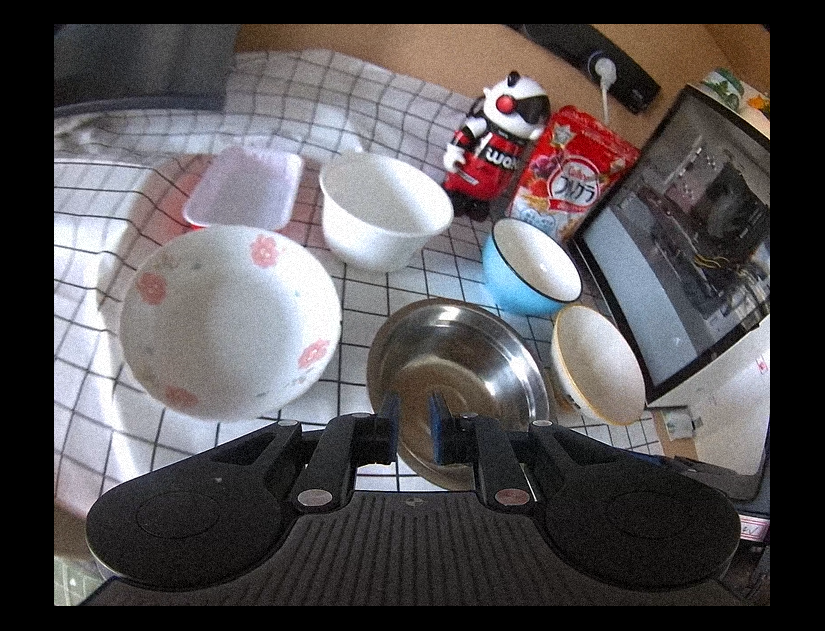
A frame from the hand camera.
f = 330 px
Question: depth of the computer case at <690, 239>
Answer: 376 mm.

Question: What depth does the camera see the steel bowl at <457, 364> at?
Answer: 324 mm.

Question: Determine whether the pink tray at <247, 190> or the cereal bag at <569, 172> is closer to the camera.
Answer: The pink tray.

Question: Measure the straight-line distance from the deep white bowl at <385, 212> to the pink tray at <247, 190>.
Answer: 185 mm.

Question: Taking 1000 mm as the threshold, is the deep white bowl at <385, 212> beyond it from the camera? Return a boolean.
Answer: False

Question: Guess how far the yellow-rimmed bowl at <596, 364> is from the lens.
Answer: 371 mm.

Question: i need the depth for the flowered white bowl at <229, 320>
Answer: 258 mm.

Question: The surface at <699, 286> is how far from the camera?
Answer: 343 mm.

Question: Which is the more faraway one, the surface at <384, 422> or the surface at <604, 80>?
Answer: The surface at <604, 80>.

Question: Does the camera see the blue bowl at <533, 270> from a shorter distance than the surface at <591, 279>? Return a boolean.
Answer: True

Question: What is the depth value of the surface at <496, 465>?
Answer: 73 mm.

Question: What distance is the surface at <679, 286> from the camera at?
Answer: 377 mm.

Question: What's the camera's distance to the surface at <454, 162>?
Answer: 417 mm.

